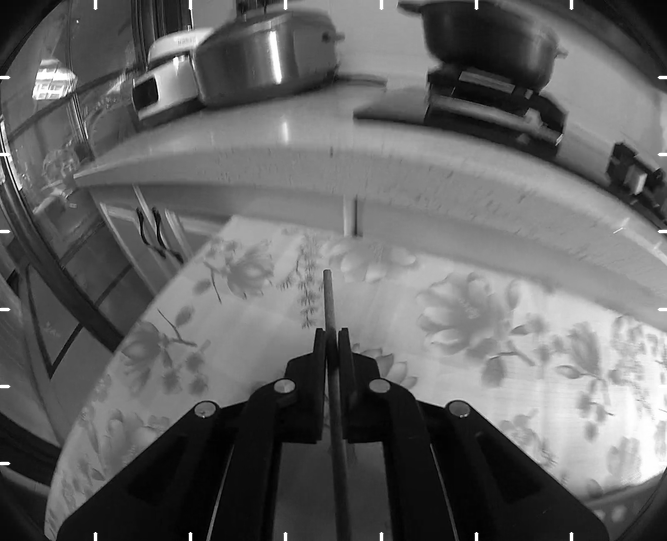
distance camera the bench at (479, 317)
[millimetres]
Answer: 169 mm
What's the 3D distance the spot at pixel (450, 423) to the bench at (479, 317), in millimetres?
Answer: 130 mm
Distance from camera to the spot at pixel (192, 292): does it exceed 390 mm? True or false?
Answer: false
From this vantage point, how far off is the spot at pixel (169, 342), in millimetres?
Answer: 169 mm
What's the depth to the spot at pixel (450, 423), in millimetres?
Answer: 63 mm
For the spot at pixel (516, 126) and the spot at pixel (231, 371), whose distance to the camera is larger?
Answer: the spot at pixel (516, 126)
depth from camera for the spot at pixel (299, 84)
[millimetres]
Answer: 389 mm
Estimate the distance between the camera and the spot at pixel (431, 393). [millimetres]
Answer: 136 mm
